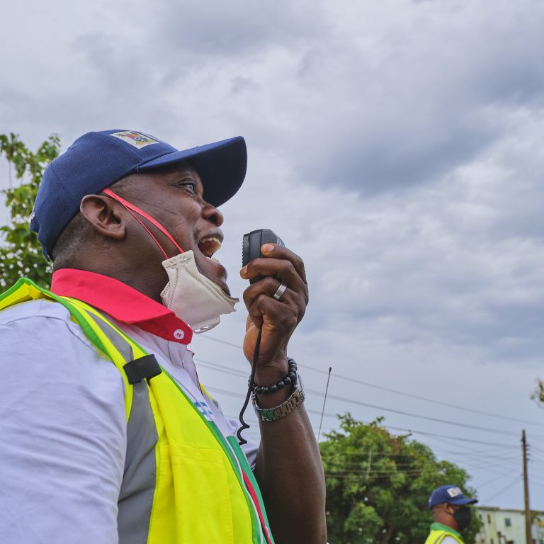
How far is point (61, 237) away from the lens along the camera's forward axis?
8.41 ft

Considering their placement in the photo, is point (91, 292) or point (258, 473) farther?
point (258, 473)

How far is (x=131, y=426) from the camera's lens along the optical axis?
174 cm

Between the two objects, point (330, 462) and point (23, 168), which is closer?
point (23, 168)

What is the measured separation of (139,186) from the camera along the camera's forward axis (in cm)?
260

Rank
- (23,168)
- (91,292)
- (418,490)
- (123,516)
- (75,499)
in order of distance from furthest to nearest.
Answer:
(418,490) → (23,168) → (91,292) → (123,516) → (75,499)

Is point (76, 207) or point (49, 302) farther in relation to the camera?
point (76, 207)

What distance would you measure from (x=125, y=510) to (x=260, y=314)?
1.08 m

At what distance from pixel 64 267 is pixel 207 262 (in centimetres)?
53

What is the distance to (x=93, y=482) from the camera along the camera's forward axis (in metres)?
1.46

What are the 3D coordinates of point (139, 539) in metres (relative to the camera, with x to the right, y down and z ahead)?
(-0.32, 0.65, 1.66)

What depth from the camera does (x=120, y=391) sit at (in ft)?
5.55

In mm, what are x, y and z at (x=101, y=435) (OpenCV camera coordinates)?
(-384, 370, 1547)

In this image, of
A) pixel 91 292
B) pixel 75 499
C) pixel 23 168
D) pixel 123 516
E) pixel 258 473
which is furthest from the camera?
pixel 23 168

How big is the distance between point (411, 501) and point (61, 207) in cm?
2960

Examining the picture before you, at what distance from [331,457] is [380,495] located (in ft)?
8.72

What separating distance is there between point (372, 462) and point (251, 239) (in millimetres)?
29455

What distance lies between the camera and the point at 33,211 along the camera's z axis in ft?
8.96

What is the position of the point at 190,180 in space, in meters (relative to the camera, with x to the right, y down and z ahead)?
(-0.33, -0.37, 2.77)

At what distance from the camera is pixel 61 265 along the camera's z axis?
2520 mm

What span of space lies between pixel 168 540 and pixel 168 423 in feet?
0.94

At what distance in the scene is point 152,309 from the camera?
2225mm

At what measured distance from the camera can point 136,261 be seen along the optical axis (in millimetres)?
2453
